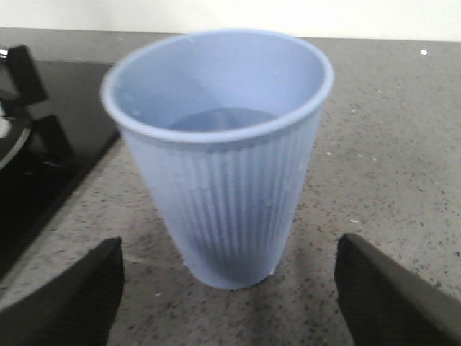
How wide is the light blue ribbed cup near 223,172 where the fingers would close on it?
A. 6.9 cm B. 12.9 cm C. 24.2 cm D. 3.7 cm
A.
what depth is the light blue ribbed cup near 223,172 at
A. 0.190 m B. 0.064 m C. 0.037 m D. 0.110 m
D.
